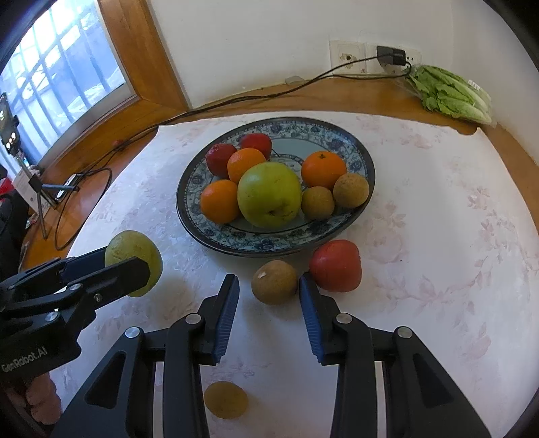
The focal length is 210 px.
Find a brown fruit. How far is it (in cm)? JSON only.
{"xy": [275, 281], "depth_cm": 11.1}
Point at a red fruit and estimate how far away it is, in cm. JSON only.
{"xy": [335, 266], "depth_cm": 10.6}
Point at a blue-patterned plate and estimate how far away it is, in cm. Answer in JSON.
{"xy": [189, 216], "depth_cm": 16.2}
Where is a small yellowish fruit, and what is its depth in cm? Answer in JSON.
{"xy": [226, 399], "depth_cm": 8.1}
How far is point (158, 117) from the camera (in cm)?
37.3
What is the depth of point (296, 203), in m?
0.128
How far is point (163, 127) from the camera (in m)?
0.351
